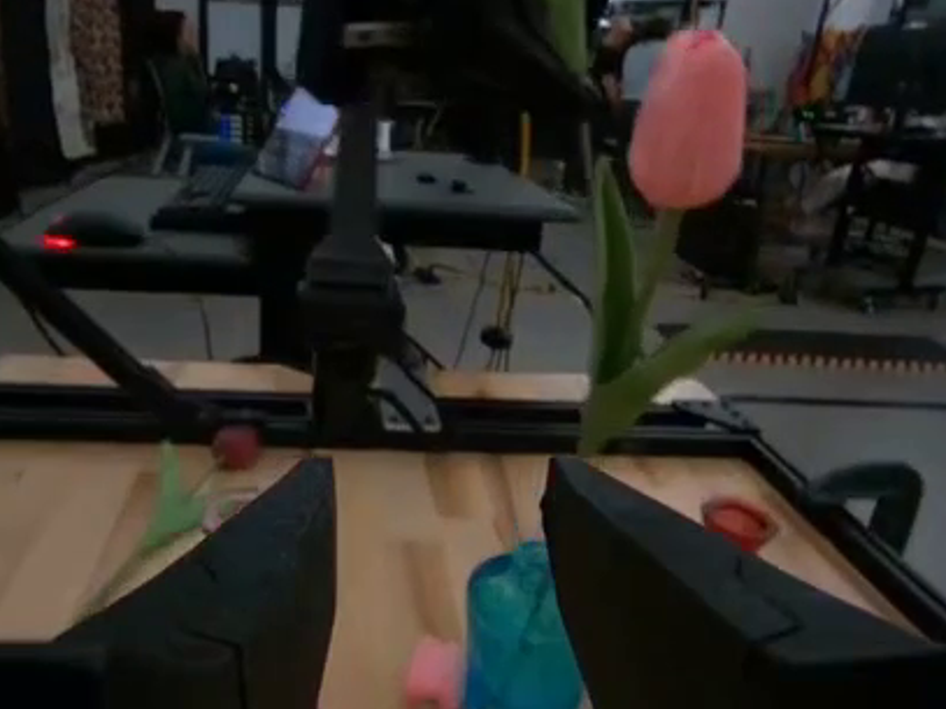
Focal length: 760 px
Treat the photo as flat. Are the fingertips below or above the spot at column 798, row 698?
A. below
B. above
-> B
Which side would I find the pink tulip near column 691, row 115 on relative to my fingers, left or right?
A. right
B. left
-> A
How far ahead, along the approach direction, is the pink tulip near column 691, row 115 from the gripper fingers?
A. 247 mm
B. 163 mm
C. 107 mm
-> C
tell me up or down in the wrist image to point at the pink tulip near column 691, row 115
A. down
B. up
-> B
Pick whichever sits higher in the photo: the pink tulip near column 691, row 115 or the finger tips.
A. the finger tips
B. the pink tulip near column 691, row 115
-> B
